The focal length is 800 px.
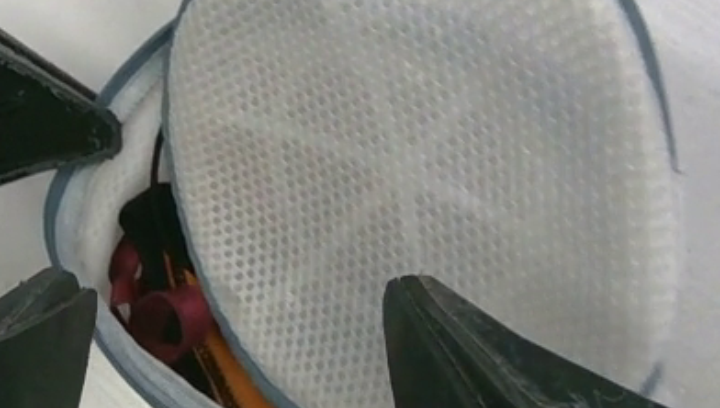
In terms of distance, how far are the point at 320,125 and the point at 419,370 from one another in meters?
0.122

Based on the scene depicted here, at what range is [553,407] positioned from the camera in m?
0.086

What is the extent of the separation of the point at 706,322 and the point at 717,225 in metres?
0.037

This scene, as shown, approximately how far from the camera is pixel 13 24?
37.6 cm

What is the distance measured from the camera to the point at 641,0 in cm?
34.0

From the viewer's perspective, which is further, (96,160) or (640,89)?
(96,160)

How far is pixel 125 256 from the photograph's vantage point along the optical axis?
0.845ft

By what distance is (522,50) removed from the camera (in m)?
0.194

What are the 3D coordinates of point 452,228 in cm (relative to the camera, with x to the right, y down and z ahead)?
(2.4, 0.7, 21.9)

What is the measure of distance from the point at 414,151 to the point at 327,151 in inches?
1.11

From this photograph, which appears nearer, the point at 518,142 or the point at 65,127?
the point at 518,142

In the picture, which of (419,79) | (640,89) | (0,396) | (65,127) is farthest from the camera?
(65,127)

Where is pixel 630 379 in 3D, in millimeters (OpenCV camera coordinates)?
(64, 42, 201)

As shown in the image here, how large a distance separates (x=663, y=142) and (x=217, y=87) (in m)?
0.126

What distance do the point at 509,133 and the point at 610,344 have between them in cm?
5.6

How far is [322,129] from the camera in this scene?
0.234m

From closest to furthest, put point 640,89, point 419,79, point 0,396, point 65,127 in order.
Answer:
point 0,396 < point 640,89 < point 419,79 < point 65,127

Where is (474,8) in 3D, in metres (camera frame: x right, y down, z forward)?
(0.027, -0.047, 0.197)

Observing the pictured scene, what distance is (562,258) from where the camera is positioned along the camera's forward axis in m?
0.204

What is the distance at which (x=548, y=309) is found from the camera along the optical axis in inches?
8.21

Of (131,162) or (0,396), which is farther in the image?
(131,162)

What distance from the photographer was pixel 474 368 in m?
0.098

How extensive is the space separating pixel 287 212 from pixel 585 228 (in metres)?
0.089
